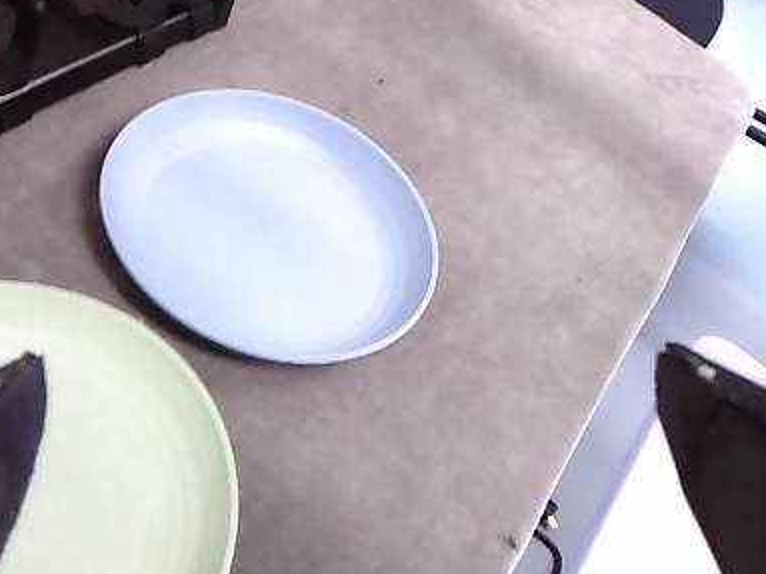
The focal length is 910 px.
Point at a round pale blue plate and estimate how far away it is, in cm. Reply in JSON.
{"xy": [261, 219], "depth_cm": 53.8}
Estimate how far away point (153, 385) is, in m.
0.42
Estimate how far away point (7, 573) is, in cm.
9.1
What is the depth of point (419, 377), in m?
0.50
